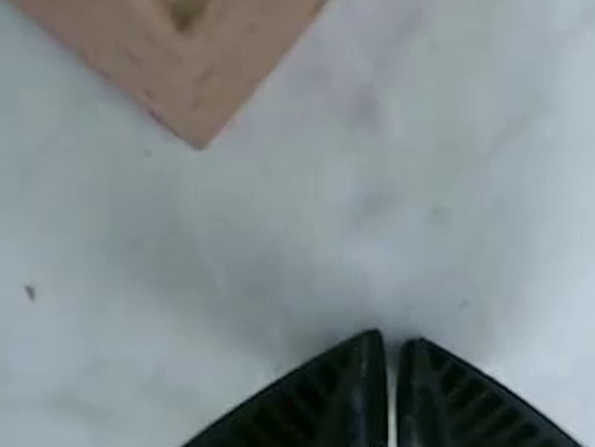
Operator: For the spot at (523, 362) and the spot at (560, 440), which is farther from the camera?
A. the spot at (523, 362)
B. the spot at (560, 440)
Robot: A
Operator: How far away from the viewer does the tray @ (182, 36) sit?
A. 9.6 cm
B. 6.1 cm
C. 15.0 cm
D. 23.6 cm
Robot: A
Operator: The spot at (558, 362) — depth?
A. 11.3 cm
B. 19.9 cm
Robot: A
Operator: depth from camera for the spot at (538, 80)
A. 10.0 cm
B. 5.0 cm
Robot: A
